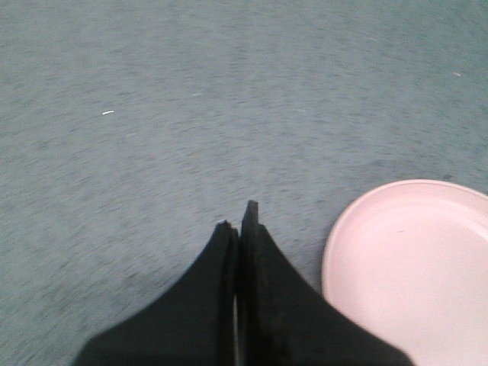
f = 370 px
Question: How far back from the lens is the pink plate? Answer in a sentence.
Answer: It's roughly 313 millimetres from the lens.

